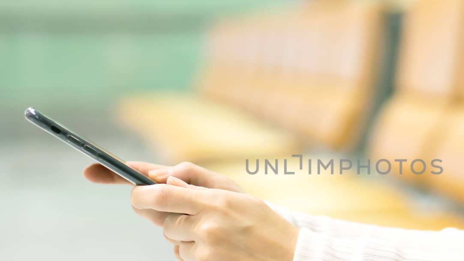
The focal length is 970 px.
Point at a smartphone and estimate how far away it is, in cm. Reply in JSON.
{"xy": [87, 147], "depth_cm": 80.8}
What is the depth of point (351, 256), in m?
0.788
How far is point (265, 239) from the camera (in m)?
0.777
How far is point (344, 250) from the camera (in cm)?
79.0
